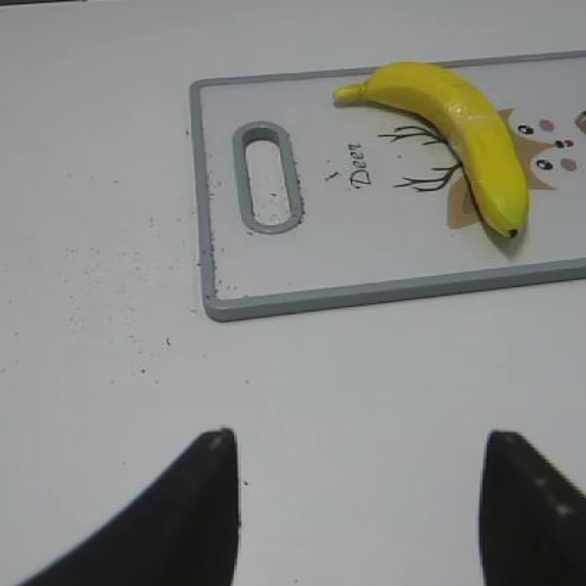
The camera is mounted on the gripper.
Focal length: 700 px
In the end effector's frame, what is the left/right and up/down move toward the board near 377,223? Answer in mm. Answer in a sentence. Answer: It's 16 mm right and 42 mm down.
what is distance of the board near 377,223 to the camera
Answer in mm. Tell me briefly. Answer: Roughly 456 mm from the viewpoint.
